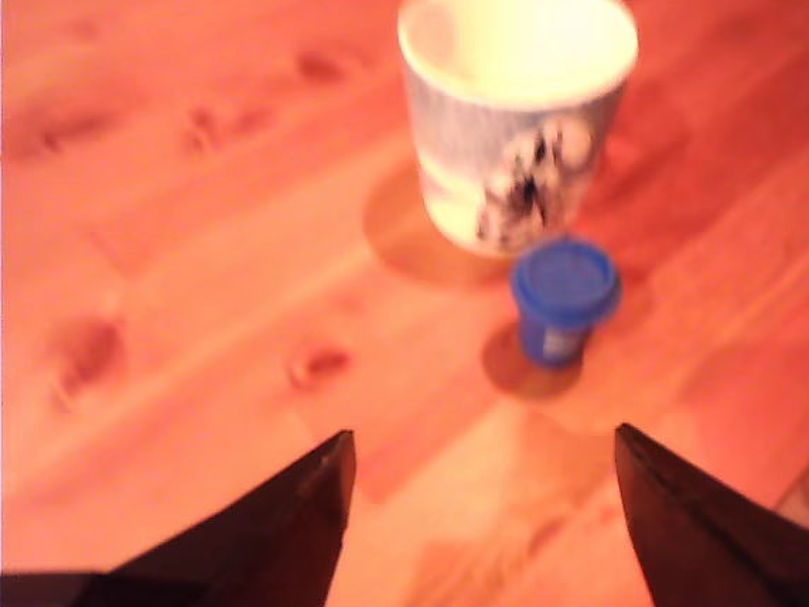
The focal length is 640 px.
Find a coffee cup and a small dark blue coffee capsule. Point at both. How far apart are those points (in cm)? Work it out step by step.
Coffee cup: at (514, 105), depth: about 20.1 cm
Small dark blue coffee capsule: at (562, 300), depth: about 20.4 cm
Gap in the image plane: about 6.3 cm
Depth gap = 20.4 - 20.1 = 0.3 cm
Straight-line distance = sqrt(gap in the image plane^2 + depth gap^2) = sqrt(6.3^2 + 0.3^2) = 6.3 cm
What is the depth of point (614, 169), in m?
0.300
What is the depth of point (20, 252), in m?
0.264
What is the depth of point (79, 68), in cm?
33.9
